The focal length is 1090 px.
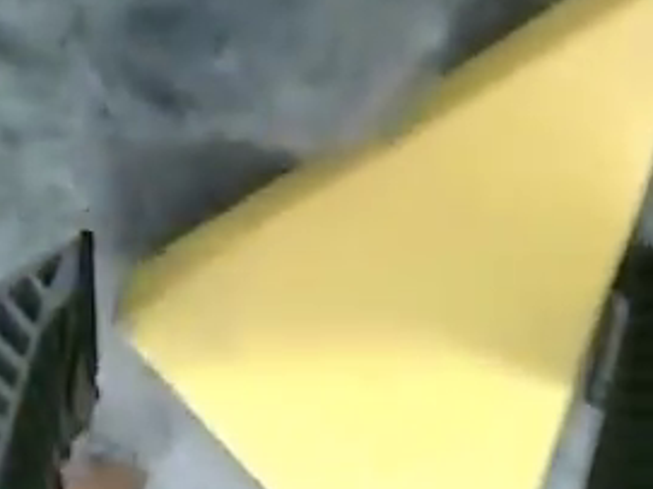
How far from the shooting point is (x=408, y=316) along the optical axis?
0.382 ft

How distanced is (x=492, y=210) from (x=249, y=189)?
0.03m

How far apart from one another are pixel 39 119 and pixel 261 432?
42 mm

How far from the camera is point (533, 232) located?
112 mm

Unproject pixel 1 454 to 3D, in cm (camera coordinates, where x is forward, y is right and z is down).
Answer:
(9.0, -2.7, 1.7)

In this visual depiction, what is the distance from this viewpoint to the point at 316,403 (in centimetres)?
12.1

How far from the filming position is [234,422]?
122mm

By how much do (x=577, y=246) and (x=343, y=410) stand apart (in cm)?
3.1

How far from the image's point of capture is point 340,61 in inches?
4.32

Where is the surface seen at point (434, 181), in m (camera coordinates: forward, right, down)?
(0.109, 0.011, -0.006)

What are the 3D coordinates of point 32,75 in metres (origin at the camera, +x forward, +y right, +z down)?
(0.111, -0.031, -0.018)

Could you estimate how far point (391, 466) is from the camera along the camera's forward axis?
0.13 meters

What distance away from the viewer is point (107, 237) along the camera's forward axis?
121 mm

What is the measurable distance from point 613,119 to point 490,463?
1.65 inches

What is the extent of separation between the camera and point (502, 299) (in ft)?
0.38

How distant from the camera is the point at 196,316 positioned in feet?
0.38

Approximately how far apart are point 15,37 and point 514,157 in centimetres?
5.2
